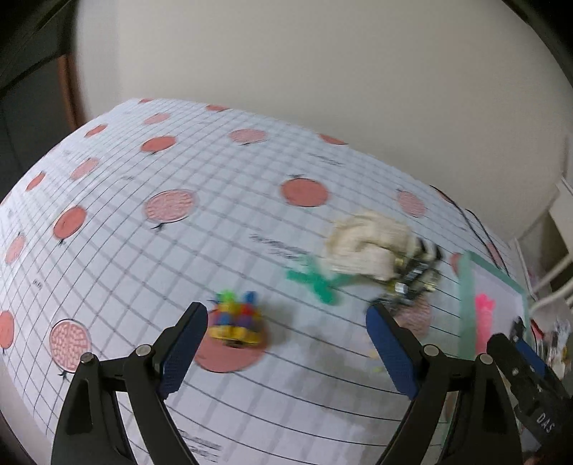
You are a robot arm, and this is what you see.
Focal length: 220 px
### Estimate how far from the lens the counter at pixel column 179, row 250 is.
21.8 centimeters

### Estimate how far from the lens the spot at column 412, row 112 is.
36.4 centimeters

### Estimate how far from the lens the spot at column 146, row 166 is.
28.8 centimeters

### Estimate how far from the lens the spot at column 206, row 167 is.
30.6 centimeters

